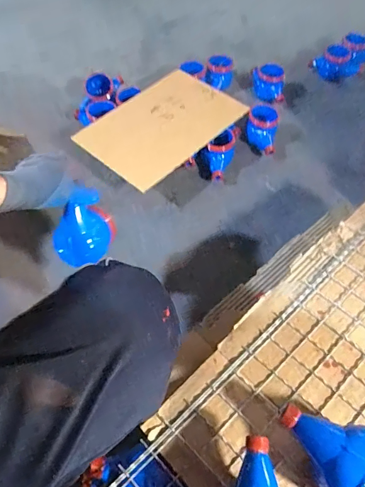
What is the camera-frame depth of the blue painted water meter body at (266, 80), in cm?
107.7
